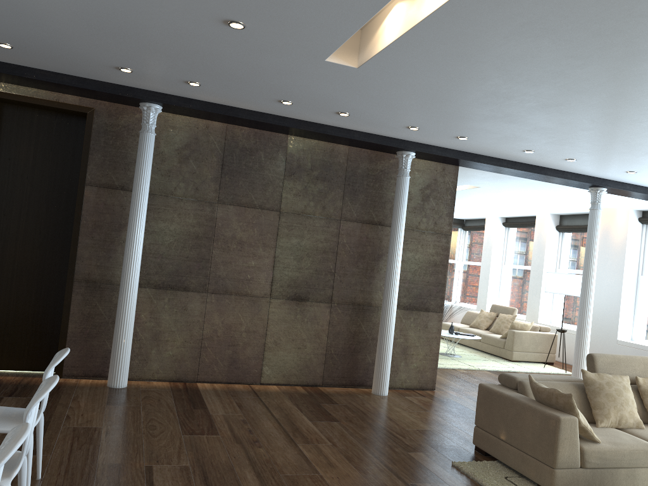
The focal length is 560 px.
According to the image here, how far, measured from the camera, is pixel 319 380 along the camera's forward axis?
6667 mm

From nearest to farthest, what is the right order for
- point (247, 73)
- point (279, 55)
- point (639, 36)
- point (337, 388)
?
point (639, 36)
point (279, 55)
point (247, 73)
point (337, 388)

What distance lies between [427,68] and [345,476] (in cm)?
301

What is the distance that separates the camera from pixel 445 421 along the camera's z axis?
18.9 ft

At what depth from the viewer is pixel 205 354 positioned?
6.23 meters

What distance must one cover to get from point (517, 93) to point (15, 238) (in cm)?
506

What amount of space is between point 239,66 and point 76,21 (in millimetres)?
1220

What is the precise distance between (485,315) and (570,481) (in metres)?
8.08

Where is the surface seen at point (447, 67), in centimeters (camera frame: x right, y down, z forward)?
(89, -127, 405)

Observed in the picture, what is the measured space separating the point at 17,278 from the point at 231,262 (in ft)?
7.22

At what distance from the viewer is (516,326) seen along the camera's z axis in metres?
10.4

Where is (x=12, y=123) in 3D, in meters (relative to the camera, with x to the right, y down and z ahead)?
(-3.22, -1.23, 5.79)

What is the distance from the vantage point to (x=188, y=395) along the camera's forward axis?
18.5 feet

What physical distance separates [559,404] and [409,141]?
344cm

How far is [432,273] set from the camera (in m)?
7.14

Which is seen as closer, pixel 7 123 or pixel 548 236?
pixel 7 123

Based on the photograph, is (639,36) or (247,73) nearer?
(639,36)

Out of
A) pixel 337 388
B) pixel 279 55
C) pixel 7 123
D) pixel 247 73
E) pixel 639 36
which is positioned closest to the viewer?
pixel 639 36

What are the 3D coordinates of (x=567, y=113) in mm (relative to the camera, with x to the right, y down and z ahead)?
(2095, -1111, 4819)

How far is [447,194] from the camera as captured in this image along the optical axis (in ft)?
23.6

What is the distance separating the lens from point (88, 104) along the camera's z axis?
5.81 m

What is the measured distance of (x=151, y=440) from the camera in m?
4.29

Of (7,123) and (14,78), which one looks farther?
(7,123)
